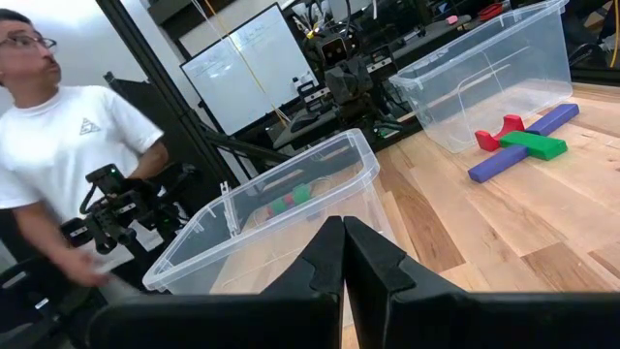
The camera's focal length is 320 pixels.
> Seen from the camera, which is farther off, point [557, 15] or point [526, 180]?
Point [557, 15]
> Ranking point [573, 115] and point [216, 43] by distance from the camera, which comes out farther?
Point [216, 43]
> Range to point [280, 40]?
310.2 cm
